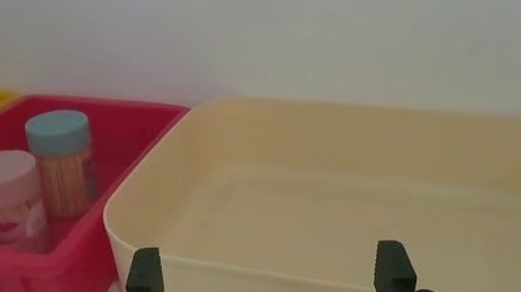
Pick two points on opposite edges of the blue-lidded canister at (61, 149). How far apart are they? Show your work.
True size ~ 9.0 cm
Edge pixels: (54, 111), (75, 216)
Size in the image = sqrt((75 - 54)**2 + (216 - 111)**2) = 107 px
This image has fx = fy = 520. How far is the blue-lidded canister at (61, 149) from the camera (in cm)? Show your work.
Distance = focal length * true size / size in the image = 520 * 9.0 / 107 = 43.7 cm
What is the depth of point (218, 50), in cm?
48.2
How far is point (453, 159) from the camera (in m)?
0.46
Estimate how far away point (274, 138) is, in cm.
49.4
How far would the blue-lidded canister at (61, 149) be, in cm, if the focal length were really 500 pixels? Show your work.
Distance = focal length * true size / size in the image = 500 * 9.0 / 107 = 42.1 cm
